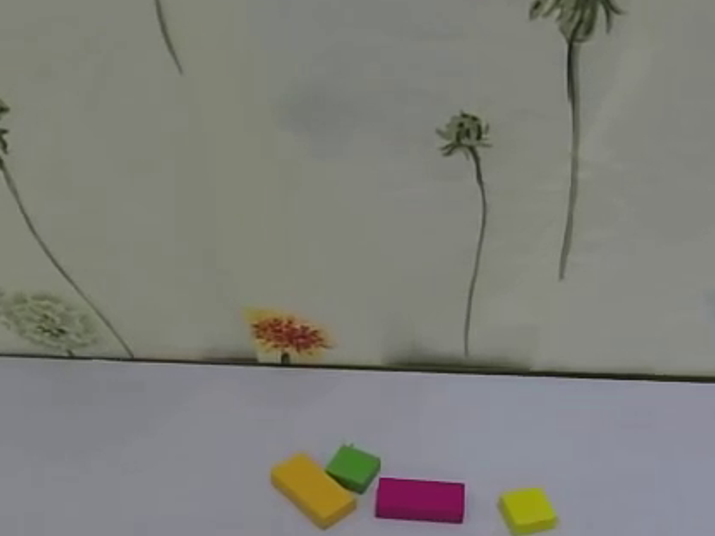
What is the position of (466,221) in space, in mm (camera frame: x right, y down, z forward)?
(75, -35, 594)

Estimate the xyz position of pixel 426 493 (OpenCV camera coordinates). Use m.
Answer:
(0.047, 0.170, 0.561)

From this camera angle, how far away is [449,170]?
568 mm

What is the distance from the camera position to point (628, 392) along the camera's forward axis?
68.7cm

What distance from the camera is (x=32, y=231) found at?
599 mm

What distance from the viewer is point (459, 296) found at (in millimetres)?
643

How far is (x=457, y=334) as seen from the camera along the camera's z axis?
2.196 ft

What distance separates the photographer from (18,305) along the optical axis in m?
0.65

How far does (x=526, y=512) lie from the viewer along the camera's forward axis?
0.55 metres

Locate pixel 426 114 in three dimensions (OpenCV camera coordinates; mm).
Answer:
(43, -102, 543)

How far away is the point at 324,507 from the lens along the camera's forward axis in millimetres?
554

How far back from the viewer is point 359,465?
1.894 ft
